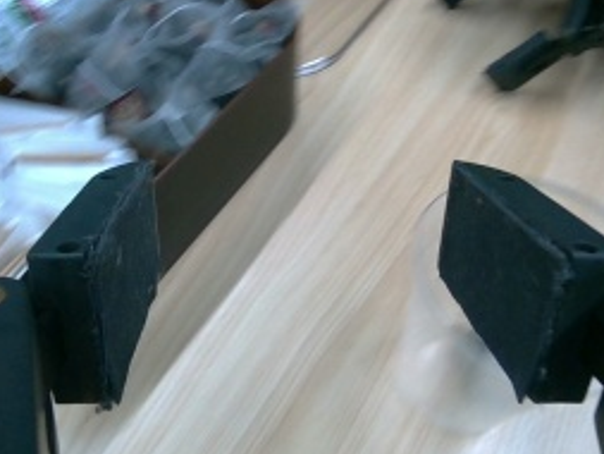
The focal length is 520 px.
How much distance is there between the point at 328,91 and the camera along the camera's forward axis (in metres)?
0.335

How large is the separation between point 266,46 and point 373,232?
4.45 inches

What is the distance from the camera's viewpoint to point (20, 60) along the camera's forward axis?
252 millimetres

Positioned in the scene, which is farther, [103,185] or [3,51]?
[3,51]

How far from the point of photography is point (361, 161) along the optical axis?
30.3 centimetres

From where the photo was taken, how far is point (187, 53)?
26.0 centimetres

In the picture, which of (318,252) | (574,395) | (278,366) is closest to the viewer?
(574,395)

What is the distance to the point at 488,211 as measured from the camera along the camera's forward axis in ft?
0.321

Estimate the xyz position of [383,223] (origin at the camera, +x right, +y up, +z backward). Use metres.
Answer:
(0.042, 0.002, -0.279)

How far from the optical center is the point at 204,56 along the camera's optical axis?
252mm

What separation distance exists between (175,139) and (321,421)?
0.138 meters

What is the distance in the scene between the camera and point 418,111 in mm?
328

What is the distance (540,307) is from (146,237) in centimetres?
7.0

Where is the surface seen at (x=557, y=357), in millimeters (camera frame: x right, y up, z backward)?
(40, -20, -84)

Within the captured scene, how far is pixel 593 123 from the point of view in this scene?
322 mm

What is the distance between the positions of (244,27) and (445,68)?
0.487 feet

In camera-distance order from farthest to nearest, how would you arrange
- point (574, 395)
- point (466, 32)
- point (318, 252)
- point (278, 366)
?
point (466, 32) > point (318, 252) > point (278, 366) > point (574, 395)

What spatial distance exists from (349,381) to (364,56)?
22.5cm

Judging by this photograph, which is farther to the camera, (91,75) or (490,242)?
(91,75)

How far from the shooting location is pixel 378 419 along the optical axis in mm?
221

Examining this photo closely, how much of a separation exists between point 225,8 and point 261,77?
62 millimetres

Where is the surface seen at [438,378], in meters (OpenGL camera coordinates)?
(0.051, -0.057, -0.200)

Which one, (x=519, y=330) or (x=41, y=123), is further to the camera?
(x=41, y=123)
